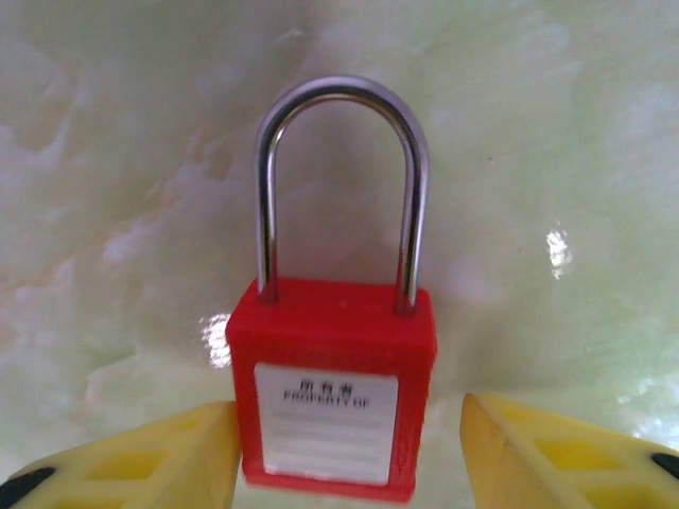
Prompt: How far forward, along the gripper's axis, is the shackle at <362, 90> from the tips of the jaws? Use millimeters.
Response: 5 mm or so.

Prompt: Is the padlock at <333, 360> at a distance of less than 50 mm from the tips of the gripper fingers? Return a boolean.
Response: True

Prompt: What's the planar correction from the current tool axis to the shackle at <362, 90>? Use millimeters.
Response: Go 2 mm right and 68 mm up.

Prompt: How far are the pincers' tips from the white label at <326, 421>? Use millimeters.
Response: It's 13 mm.

